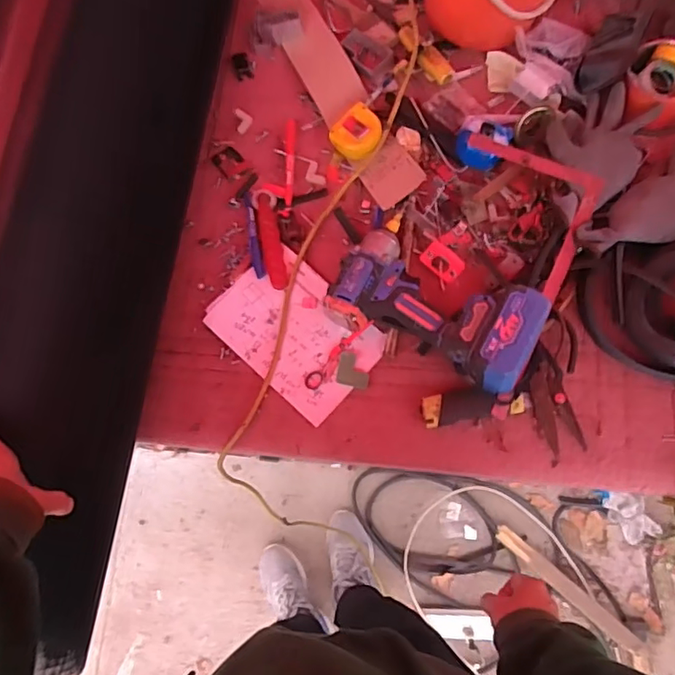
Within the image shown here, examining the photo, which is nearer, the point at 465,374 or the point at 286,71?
the point at 465,374

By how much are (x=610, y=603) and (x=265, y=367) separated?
1067mm

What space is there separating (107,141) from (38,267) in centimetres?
16.7

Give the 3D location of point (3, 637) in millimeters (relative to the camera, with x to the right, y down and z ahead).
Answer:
(-234, 210, 388)

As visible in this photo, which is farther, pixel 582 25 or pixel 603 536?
pixel 603 536

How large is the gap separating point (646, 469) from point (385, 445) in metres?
0.313

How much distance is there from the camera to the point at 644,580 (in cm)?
128.2

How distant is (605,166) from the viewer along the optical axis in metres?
0.693

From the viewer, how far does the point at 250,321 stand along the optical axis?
0.735 meters

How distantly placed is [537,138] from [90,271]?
0.606 meters

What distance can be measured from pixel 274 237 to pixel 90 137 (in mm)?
246

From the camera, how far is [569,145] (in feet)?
2.327

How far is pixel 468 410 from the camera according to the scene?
692 mm

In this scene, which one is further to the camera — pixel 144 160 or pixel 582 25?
pixel 582 25

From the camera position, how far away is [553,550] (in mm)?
1299

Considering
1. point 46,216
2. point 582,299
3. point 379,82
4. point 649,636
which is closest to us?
point 46,216

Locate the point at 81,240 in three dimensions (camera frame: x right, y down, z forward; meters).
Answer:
(-0.289, -0.109, 0.626)

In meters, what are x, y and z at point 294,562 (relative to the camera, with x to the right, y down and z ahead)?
(-0.100, 0.530, 1.307)

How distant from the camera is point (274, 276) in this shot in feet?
2.401

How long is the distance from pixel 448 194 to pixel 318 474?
0.840m

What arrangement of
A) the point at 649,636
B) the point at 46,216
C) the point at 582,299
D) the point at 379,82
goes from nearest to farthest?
the point at 46,216, the point at 582,299, the point at 379,82, the point at 649,636

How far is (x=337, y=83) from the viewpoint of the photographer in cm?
79.8

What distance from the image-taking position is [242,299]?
2.414 feet
